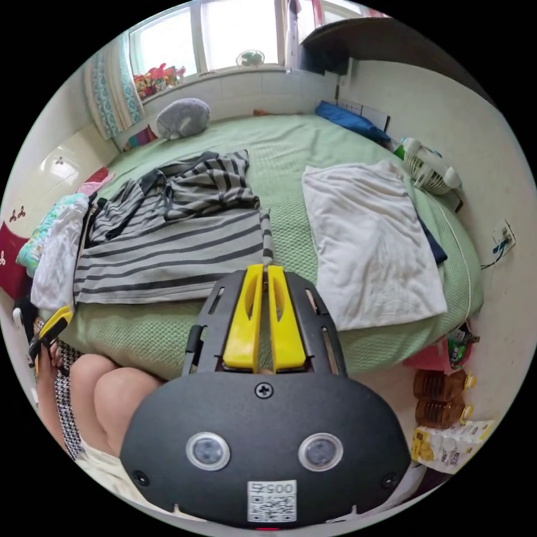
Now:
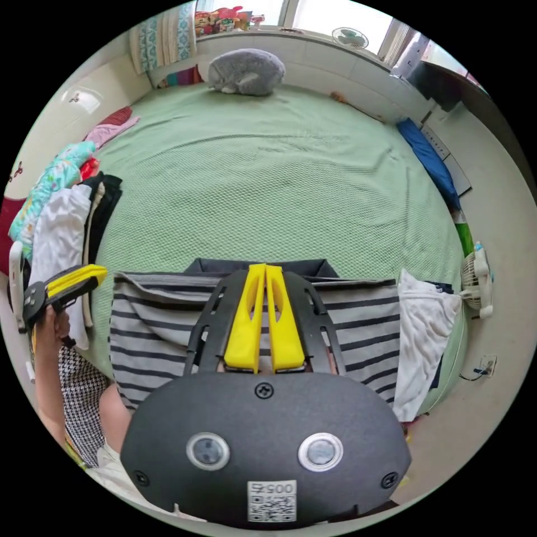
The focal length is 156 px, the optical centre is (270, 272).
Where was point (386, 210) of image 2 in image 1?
[288, 150]
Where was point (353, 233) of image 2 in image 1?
[255, 165]
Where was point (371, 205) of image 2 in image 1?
[272, 152]
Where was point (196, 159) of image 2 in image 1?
hidden
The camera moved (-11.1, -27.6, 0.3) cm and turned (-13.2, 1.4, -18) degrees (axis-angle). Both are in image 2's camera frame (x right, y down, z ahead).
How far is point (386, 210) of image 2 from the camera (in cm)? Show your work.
In image 1: (288, 150)
Lens distortion: too large to triangulate
Estimated depth ≈ 30.8 cm
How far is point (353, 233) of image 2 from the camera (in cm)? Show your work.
In image 1: (255, 165)
Lens distortion: too large to triangulate
Estimated depth ≈ 27.8 cm
